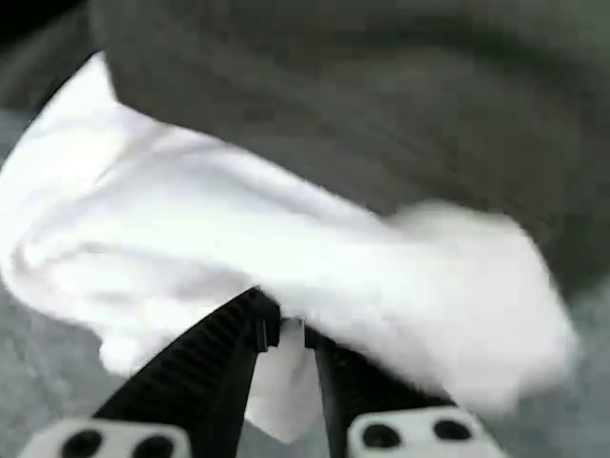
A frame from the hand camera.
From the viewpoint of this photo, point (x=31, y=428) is 16.6 cm away.
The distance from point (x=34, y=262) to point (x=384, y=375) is 10.8 cm.
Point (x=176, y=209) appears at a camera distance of 12.3 cm.
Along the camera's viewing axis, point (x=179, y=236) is 12.3 cm out.
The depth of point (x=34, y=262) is 13.2 cm.
